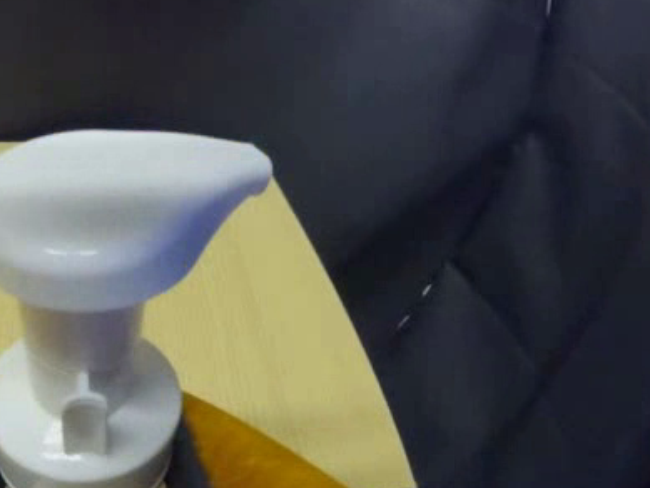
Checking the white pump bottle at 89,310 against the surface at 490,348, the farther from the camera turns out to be the surface at 490,348.
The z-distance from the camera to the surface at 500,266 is 0.81 m.
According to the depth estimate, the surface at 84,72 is 0.50 m from the camera.
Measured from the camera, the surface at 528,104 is 0.75 m away.
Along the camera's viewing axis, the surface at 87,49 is 0.48 m out.
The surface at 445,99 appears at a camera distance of 0.69 m.
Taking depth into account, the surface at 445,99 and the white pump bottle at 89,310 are 0.68 m apart.
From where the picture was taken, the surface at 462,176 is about 0.79 m away.
